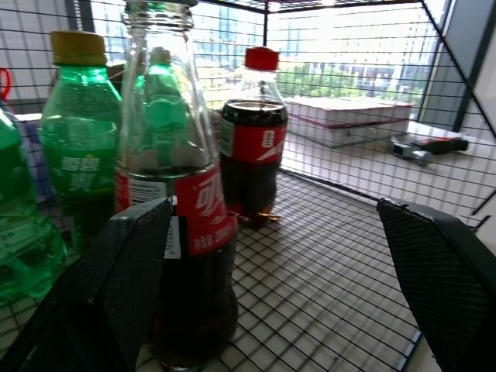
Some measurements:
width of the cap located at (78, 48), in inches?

0.7 in

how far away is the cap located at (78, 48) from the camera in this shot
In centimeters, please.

Around 17.2 cm.

